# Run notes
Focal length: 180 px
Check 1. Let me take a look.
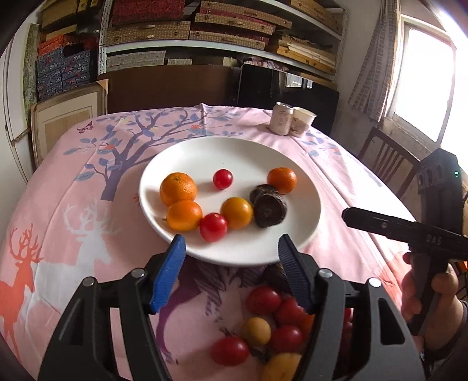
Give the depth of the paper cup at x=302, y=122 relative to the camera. It's roughly 48.1cm from the lens.
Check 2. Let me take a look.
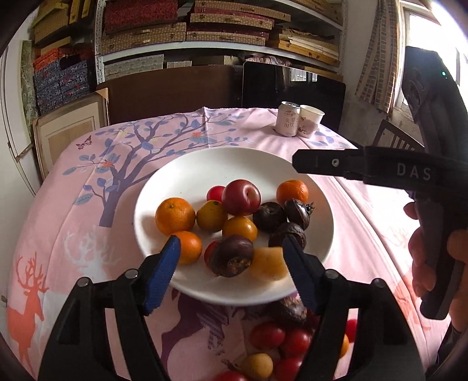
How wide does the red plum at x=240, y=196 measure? I'd put it at 4.3cm.
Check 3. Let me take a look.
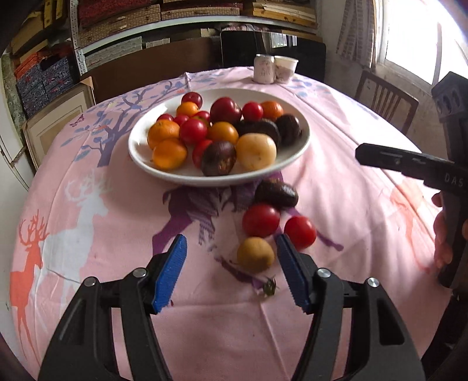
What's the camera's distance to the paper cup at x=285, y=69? Approximately 42.5cm.
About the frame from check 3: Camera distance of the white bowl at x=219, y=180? Depth: 15.5cm.
